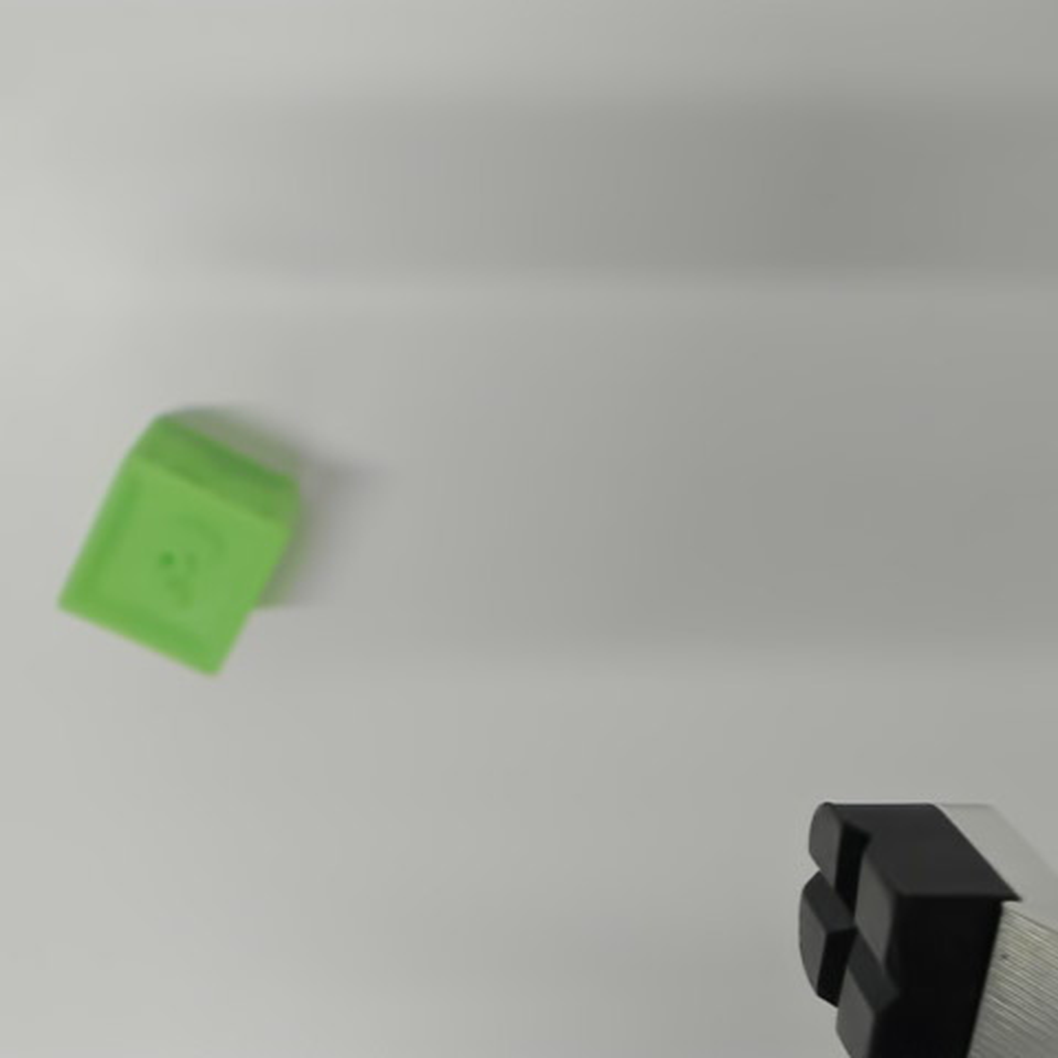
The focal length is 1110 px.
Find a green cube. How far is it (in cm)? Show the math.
Position in the image: (190, 530)
Opposite edges: (137, 640), (232, 451)
Size in the image = √((232 − 137)² + (640 − 451)²) = 212 px
Physical size ≈ 7.0 cm
Distance from the camera = focal length × physical size ÷ size in the image = 1110 × 7.0 ÷ 212 = 36.7 cm
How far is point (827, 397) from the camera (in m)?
0.380
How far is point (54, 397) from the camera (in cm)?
37.3
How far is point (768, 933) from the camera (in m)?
0.449
